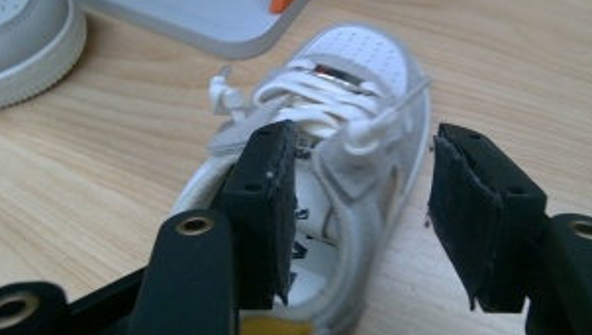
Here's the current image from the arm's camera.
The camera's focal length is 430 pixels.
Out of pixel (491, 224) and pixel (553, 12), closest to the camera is pixel (491, 224).
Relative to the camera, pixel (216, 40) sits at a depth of 22.3 cm.
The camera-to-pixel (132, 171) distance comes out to 19.8 cm.
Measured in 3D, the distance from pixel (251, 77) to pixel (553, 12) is 18.2 cm.
